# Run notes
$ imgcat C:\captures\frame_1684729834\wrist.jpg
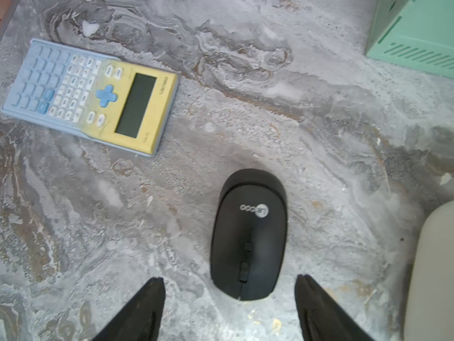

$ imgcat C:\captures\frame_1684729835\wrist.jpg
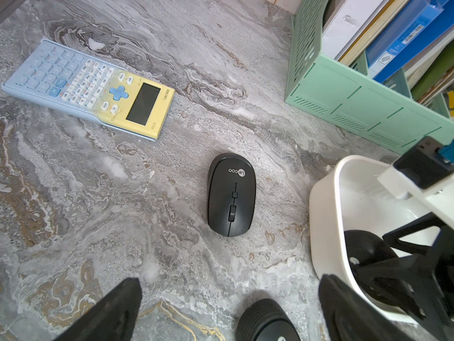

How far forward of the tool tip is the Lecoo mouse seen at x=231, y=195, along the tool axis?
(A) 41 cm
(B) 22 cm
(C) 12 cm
(C)
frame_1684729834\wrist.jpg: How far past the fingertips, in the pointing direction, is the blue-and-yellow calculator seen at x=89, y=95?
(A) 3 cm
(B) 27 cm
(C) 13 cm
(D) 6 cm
(C)
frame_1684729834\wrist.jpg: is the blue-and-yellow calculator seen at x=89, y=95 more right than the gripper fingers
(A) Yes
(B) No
(B)
